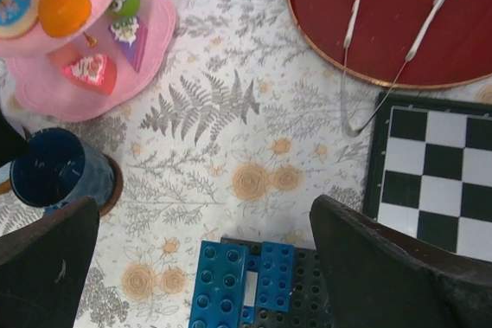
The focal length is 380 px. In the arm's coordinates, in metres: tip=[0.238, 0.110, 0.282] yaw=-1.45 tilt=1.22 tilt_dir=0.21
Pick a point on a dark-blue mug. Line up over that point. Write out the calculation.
Dark-blue mug: at (63, 173)
Going straight down, the gripper lands at: (265, 254)
Error right in the picture ≈ -0.244 m
Error up in the picture ≈ 0.103 m
Picture right, in the arm's axes = (cos(yaw), sin(yaw)) = (cos(-1.45), sin(-1.45)) = (0.121, -0.993)
Picture up, in the arm's axes = (-sin(yaw), cos(yaw)) = (0.993, 0.121)
Move = error right × picture right + error up × picture up = -0.244 × (0.121, -0.993) + 0.103 × (0.993, 0.121) = (0.073, 0.255) m
New position = tip + move = (0.238, 0.110) + (0.073, 0.255) = (0.311, 0.365) m
Length of the move = √(0.073² + 0.255²) = 0.265 m
Lined up before the move (within 0.02 m)? 0.265 ≥ 0.02, so no
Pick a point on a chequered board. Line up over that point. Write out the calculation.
Chequered board: at (468, 184)
Going straight down, the gripper lands at: (265, 254)
Error right in the picture ≈ 0.199 m
Error up in the picture ≈ 0.061 m
Picture right, in the arm's axes = (cos(yaw), sin(yaw)) = (cos(-1.45), sin(-1.45)) = (0.121, -0.993)
Picture up, in the arm's axes = (-sin(yaw), cos(yaw)) = (0.993, 0.121)
Move = error right × picture right + error up × picture up = 0.199 × (0.121, -0.993) + 0.061 × (0.993, 0.121) = (0.085, -0.190) m
New position = tip + move = (0.238, 0.110) + (0.085, -0.190) = (0.323, -0.080) m
Length of the move = √(0.085² + (-0.190)²) = 0.208 m
Lined up before the move (within 0.02 m)? 0.208 ≥ 0.02, so no
